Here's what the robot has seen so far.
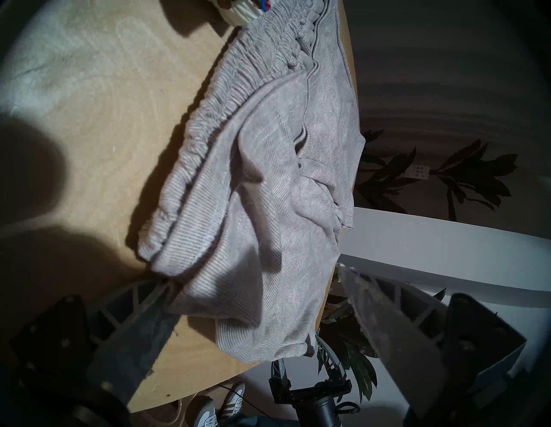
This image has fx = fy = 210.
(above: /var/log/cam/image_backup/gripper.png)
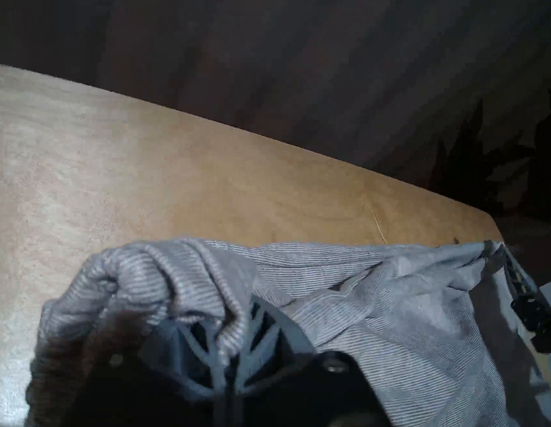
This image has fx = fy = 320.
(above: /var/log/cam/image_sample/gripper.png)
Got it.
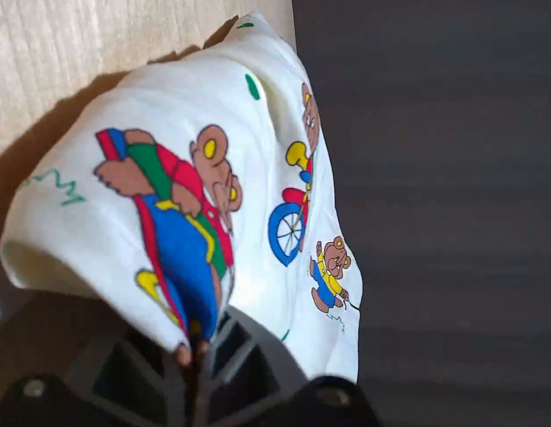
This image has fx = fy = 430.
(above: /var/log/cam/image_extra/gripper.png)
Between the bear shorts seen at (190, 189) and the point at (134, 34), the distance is 7 cm.
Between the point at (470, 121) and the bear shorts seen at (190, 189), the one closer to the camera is the bear shorts seen at (190, 189).
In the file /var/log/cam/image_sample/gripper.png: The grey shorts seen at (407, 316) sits 25 cm from the camera.
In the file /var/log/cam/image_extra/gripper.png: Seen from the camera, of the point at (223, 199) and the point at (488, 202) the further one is the point at (488, 202).
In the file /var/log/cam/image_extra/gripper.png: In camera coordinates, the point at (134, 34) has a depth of 14 cm.
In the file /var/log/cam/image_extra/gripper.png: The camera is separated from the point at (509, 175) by 89 cm.
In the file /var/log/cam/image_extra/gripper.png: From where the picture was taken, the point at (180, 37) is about 17 cm away.
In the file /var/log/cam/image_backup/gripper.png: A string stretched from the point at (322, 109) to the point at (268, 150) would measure 13 cm.
